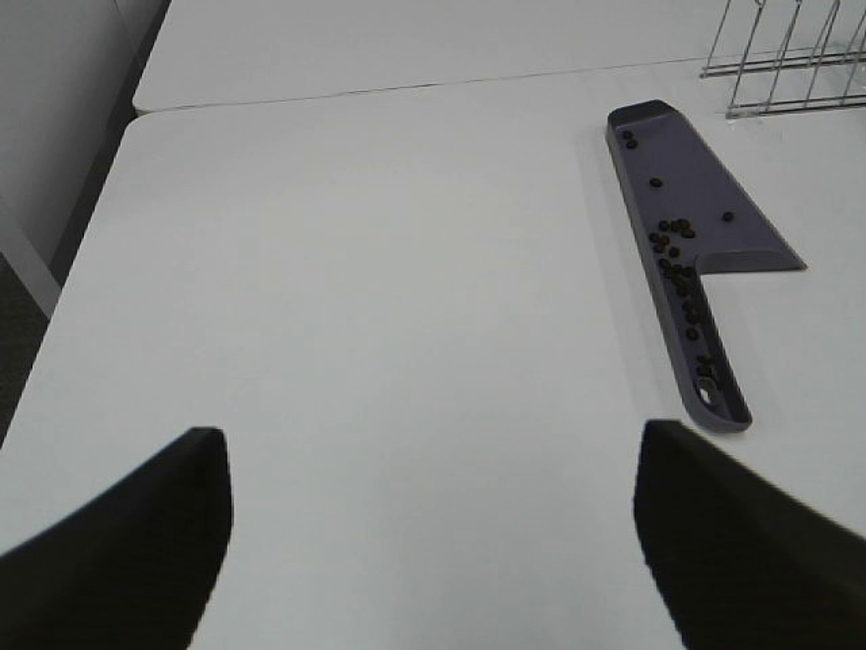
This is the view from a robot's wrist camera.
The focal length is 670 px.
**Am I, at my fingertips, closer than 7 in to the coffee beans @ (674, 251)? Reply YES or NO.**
NO.

